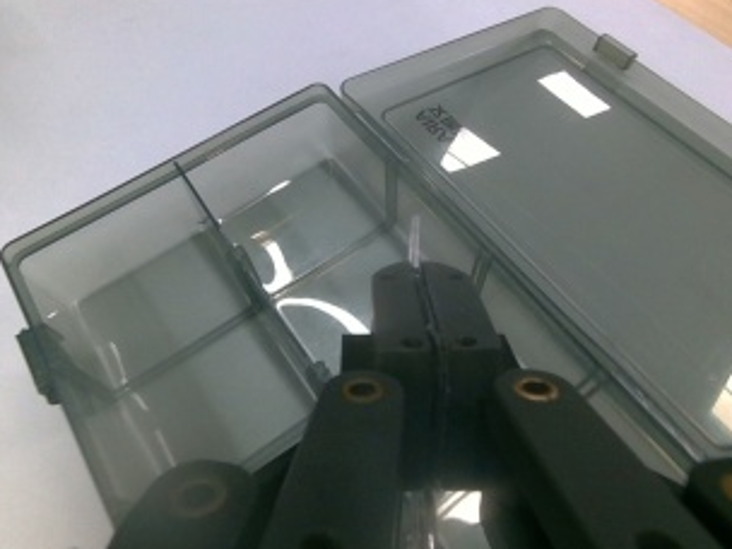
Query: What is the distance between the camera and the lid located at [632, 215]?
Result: 8.4 inches.
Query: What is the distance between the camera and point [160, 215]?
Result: 8.9 inches.
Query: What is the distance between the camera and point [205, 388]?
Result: 7.4 inches.
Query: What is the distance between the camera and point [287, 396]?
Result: 7.3 inches.
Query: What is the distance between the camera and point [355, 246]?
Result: 8.4 inches.
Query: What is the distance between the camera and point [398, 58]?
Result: 10.4 inches.
